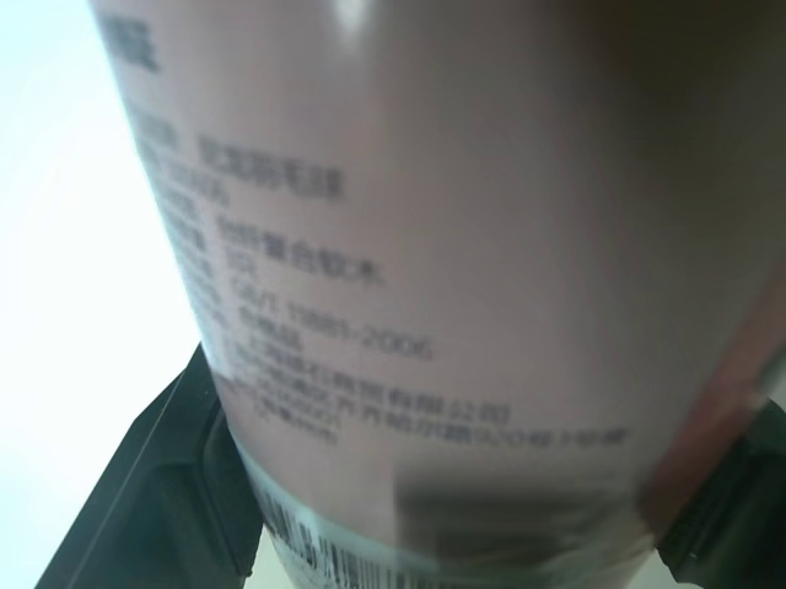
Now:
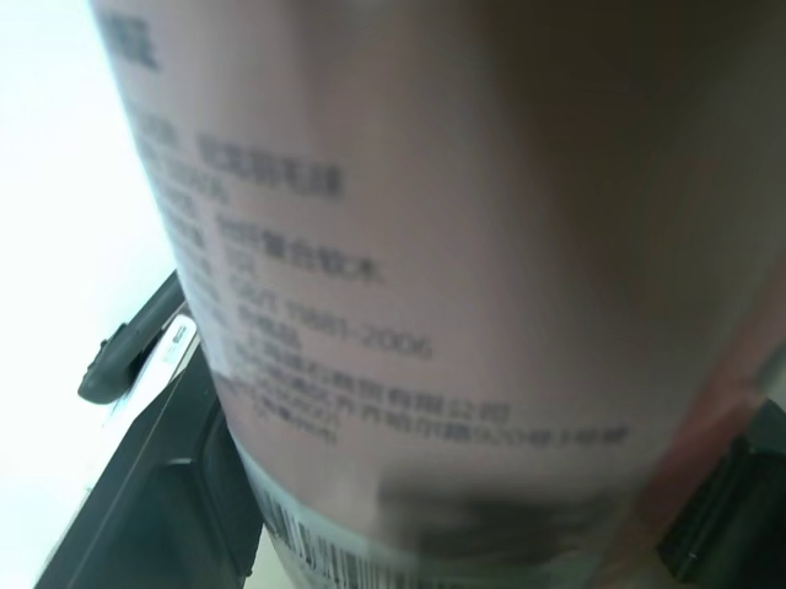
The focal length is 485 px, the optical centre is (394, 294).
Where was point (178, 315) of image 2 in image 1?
hidden
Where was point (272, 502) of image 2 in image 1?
on the gripper
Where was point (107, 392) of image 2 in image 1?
hidden
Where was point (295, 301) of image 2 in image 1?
moved
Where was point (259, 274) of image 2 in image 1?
moved
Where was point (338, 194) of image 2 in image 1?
moved
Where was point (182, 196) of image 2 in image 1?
on the gripper
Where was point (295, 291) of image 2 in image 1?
moved
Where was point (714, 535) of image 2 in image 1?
on the gripper
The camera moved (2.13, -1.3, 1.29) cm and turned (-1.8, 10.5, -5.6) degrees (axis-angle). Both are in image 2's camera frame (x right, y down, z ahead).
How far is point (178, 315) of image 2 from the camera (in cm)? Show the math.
In image 1: hidden, so can't triangulate
Depth by eye ≈ 46.8 cm
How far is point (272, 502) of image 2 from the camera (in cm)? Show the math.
In image 1: it moves with the camera, so can't triangulate
Depth by eye ≈ 6.1 cm
